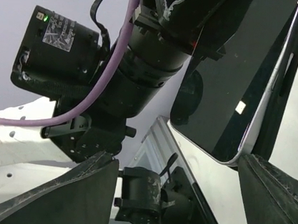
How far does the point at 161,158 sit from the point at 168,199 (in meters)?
0.197

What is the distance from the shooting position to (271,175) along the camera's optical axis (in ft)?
0.338

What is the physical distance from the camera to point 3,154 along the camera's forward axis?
35.8 cm

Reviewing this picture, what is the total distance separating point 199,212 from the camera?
0.523 metres

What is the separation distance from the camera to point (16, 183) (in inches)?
17.51

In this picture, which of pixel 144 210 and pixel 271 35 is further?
pixel 144 210

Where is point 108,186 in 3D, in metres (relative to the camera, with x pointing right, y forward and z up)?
(-0.017, 0.136, -0.032)

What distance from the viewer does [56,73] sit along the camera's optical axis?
0.260m

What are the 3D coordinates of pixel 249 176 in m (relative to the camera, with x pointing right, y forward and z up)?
(0.043, 0.128, -0.028)

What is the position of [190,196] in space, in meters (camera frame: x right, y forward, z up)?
(0.077, 0.559, -0.154)

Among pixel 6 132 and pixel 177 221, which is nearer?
pixel 6 132

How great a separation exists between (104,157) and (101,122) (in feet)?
0.543

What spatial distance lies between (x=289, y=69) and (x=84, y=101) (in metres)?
0.178

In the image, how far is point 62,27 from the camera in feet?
0.820

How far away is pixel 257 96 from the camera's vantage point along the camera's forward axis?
135mm

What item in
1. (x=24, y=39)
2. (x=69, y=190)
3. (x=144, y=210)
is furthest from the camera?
(x=144, y=210)

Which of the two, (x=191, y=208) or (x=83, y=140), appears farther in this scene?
(x=191, y=208)

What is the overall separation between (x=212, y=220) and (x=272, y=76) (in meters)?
0.418

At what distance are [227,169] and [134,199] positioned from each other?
0.167m

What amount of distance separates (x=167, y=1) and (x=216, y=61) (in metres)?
0.050

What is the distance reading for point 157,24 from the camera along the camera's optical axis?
19.5 centimetres

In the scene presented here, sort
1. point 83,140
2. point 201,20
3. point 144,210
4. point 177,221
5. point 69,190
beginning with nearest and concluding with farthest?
point 69,190 → point 201,20 → point 83,140 → point 144,210 → point 177,221

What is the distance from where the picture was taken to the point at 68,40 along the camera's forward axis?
252 millimetres
